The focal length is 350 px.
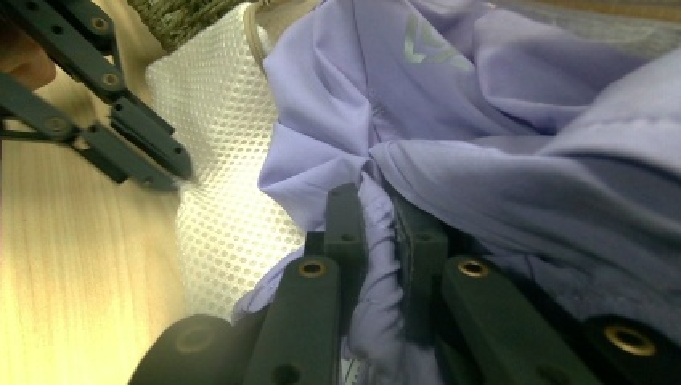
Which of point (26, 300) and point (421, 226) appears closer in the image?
point (421, 226)

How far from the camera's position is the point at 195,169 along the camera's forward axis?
0.531 ft

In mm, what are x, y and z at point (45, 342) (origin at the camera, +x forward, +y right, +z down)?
(142, -121, 62)

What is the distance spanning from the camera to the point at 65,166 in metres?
0.196

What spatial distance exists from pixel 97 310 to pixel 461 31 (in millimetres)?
179

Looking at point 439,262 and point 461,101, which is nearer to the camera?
point 439,262

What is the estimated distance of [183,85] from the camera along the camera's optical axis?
0.180 meters

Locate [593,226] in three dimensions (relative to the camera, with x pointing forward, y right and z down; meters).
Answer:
(0.065, 0.047, 0.007)

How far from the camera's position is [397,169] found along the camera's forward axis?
0.308 ft

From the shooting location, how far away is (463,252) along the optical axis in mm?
82

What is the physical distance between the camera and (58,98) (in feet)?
0.768

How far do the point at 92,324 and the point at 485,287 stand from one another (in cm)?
15.4

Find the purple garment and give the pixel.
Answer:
(484,135)

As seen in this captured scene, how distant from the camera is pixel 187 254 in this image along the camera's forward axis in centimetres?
13.0

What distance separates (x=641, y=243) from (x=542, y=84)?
5.3 cm

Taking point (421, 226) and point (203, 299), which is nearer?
point (421, 226)

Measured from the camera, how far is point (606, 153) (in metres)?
0.059

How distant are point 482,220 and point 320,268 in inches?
1.48
